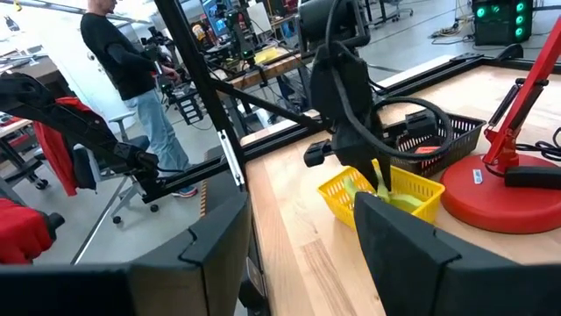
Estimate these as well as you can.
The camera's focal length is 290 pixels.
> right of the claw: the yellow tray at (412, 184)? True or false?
true
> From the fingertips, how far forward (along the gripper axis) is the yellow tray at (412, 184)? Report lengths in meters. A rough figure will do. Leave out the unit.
0.27
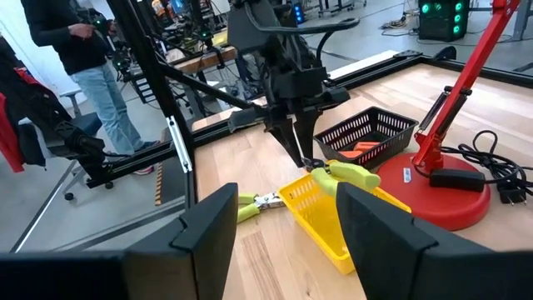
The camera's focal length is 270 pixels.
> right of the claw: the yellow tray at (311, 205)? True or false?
true
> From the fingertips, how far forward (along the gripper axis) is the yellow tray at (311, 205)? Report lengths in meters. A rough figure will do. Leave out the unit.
0.28
